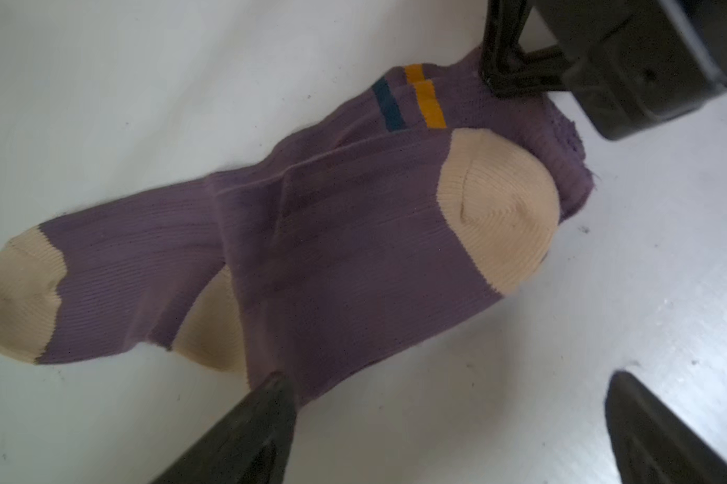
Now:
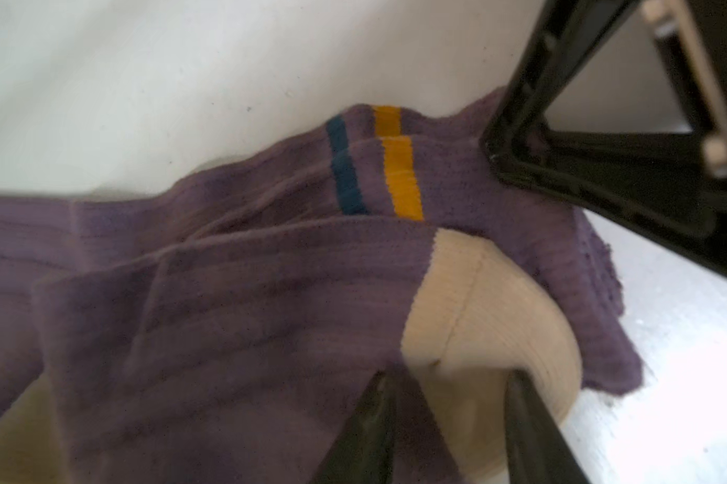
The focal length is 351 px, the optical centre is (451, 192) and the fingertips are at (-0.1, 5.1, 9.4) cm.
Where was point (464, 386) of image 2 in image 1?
[482, 224]
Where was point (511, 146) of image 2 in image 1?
[496, 67]
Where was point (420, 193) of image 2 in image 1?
[442, 112]
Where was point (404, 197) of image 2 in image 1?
[432, 116]
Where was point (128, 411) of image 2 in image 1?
[276, 270]
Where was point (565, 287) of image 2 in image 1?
[543, 149]
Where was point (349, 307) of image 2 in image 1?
[403, 186]
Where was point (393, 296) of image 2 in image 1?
[428, 174]
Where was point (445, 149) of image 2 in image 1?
[456, 82]
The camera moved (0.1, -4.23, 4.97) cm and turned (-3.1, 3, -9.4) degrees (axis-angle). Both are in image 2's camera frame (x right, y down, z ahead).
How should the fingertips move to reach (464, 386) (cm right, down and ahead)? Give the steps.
Same point in image 1: (482, 224)
Lens distortion: small
Without the rotation = (482, 224) rotated by (3.1, -3, 9.4) degrees = (459, 208)
Disparity in y = 208 − 386 = -178 px
Pixels from centre = 208 − 192 = 16 px
Depth = (focal length × move down − pixels from centre × move ahead) / disparity = (351 × (-4.23) − 16 × 4.97) / (-178) = (-1484.73 − 79.52) / (-178) = -1564.25 / (-178) = 8.8 cm
Right of the camera ≈ 0.3 cm
Down from the camera ≈ 4.5 cm
From the fingertips = (right, down, depth) − fingertips = (0.3, 4.5, 8.8) − (-0.1, 5.1, 9.4) = (0.4, -0.6, -0.6) cm
Between the fingers? yes
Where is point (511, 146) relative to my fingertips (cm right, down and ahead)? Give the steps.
Same point in image 1: (496, 67)
Lens distortion: small, but non-square pixels can throw off triangulation
Depth ≈ 9.5 cm
Right of the camera = (x − centre x) × depth / focal length = (511 − 451) × 9.5 / 351 = 1.6 cm
Down from the camera = (y − centre y) × depth / focal length = (146 − 192) × 9.5 / 351 = -1.2 cm
From the fingertips = (right, down, depth) − fingertips = (1.6, -1.2, 9.5) − (-0.1, 5.1, 9.4) = (1.7, -6.3, 0.1) cm
Between the fingers? no
